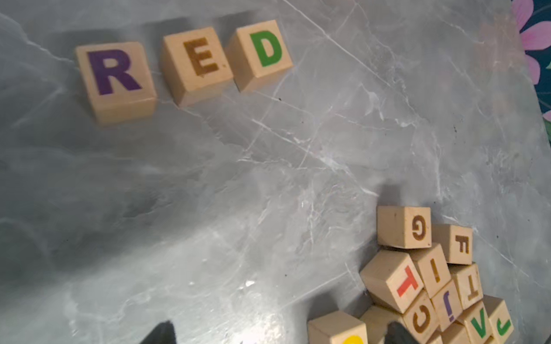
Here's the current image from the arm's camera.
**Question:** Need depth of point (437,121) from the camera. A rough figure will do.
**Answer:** It's about 29 cm away.

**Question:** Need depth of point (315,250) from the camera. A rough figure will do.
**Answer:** It's about 22 cm away.

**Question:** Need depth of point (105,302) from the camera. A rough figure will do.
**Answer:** It's about 16 cm away.

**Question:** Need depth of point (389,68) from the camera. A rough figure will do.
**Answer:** It's about 27 cm away.

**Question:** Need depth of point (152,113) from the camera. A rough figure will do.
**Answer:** It's about 17 cm away.

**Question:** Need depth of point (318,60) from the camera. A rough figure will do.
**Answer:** It's about 23 cm away.

